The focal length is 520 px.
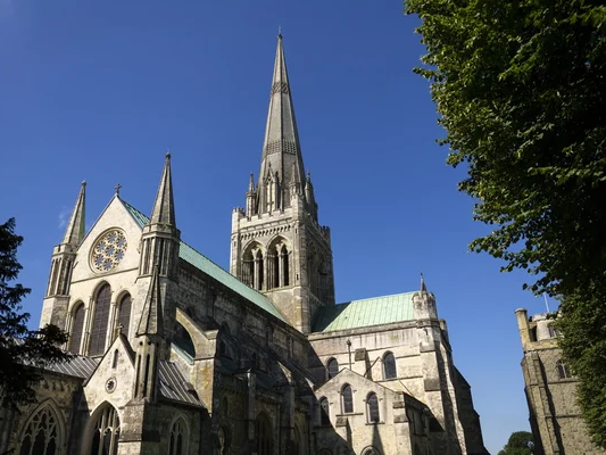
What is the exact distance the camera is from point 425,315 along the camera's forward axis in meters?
41.4

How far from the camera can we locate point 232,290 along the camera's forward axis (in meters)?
35.0

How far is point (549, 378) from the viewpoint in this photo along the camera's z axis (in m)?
47.4

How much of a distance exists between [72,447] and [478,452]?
1179 inches

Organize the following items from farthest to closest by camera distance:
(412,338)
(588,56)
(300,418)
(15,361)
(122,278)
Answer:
(412,338)
(300,418)
(122,278)
(15,361)
(588,56)

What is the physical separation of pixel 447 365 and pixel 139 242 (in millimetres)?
24264

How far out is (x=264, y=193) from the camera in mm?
52606

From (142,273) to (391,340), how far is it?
74.7 ft

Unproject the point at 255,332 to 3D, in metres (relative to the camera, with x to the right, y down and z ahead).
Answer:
(-3.39, 7.45, 37.05)

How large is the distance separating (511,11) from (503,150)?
2.98 m

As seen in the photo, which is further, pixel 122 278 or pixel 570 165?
pixel 122 278

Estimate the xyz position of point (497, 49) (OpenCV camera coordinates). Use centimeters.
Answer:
(397, -363, 1081)

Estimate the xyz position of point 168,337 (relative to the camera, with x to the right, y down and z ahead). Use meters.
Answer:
(-6.66, 5.44, 25.82)

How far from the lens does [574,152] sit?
10079mm

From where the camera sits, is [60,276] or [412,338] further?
[412,338]

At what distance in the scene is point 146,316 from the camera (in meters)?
21.5

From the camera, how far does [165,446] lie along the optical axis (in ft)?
67.3

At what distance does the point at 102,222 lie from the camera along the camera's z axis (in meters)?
29.7

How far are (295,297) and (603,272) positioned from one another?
35.5 metres

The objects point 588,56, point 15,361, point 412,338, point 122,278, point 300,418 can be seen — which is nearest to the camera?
point 588,56

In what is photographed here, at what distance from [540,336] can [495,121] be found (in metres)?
44.8

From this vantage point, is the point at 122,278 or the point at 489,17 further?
the point at 122,278

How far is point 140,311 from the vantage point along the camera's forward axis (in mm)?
25417
